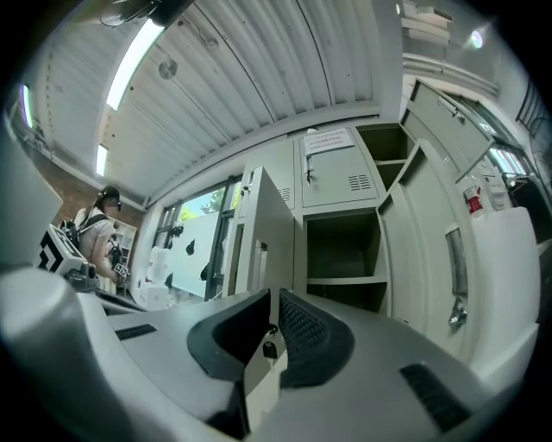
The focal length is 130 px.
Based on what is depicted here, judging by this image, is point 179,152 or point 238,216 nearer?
point 238,216

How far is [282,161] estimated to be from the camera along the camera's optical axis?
597mm

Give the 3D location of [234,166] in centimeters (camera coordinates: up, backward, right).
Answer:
(84.5, -178.2, -61.6)

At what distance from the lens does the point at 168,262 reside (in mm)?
1370

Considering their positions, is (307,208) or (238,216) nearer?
(307,208)

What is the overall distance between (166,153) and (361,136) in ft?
9.137

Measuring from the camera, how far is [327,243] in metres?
0.745

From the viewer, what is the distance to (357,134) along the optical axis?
475 mm

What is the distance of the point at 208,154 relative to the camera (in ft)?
6.217

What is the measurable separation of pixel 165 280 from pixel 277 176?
1.832 metres

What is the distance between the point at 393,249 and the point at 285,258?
31.0cm

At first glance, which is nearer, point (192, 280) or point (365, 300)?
point (365, 300)

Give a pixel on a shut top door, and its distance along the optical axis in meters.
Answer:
(332, 167), 0.469 meters

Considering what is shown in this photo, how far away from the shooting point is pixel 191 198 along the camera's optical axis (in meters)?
2.486

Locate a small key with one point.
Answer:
(270, 350)

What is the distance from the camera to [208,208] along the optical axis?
2.066m

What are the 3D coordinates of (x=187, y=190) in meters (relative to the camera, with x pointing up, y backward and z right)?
(0.679, -2.328, -1.806)

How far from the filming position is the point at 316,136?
564mm

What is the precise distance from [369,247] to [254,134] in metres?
1.770
